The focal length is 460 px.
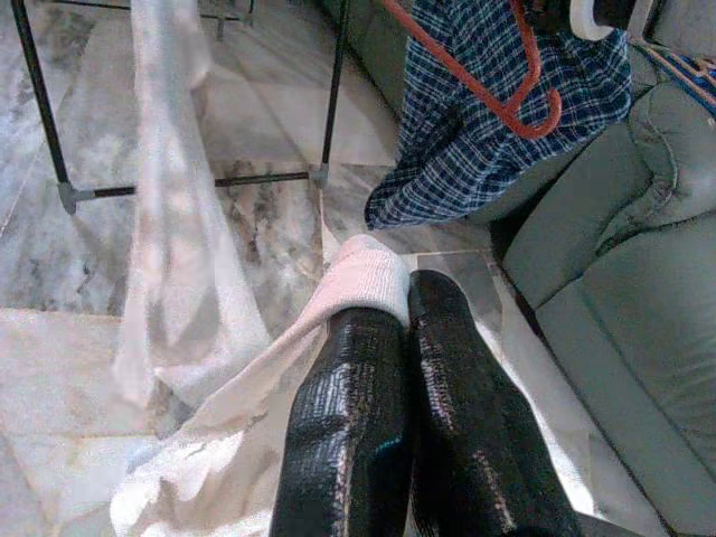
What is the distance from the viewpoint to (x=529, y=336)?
1.148 m

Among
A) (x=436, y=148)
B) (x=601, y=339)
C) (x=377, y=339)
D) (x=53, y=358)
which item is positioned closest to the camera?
(x=377, y=339)

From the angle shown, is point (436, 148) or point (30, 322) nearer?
point (436, 148)

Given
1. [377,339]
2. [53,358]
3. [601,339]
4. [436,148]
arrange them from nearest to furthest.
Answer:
[377,339] < [436,148] < [53,358] < [601,339]

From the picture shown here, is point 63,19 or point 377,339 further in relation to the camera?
point 63,19

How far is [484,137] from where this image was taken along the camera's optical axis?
1.643 ft

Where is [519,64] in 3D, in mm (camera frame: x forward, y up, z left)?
(459, 208, -160)

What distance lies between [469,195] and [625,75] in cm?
19.8

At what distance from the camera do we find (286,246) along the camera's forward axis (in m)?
1.025

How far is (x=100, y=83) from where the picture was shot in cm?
104.5

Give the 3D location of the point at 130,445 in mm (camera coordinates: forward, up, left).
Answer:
(715, -286, 374)

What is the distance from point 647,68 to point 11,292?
3.941 ft

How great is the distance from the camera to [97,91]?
40.69 inches

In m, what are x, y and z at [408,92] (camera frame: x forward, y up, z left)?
(0.597, 0.233, -0.060)

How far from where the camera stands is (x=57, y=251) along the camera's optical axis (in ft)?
2.702

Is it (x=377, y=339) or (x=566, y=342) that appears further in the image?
(x=566, y=342)

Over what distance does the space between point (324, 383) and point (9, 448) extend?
0.826 m

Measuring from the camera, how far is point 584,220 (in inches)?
36.96

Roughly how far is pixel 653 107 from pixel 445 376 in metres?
0.954

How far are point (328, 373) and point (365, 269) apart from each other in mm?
30

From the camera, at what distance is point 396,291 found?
83 millimetres

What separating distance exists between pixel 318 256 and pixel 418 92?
1.744ft

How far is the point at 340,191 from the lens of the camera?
46.01 inches
